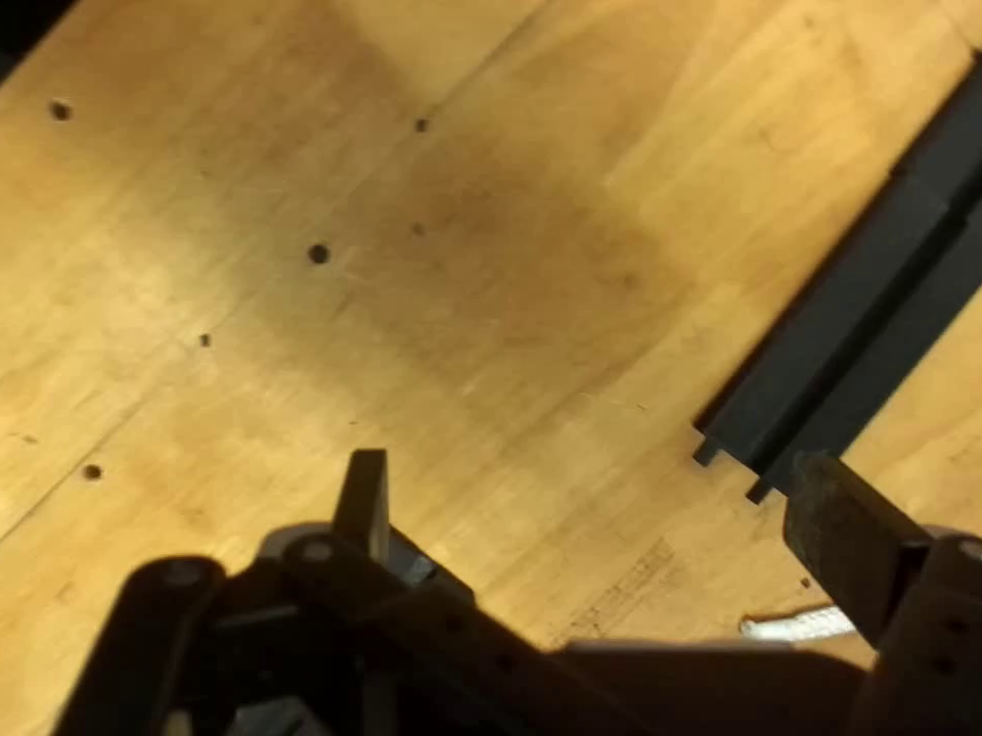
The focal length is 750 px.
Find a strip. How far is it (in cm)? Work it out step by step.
Pixel: (815, 336)
Edges: (867, 206), (976, 291)
Span in the image = √((976 − 867)² + (291 − 206)²) = 138 px
True span ≈ 7.1 cm
Depth = focal length × true span / span in the image = 750 × 7.1 / 138 = 38.6 cm
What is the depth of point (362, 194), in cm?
35.6
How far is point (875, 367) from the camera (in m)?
0.374
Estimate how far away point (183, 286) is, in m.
0.361
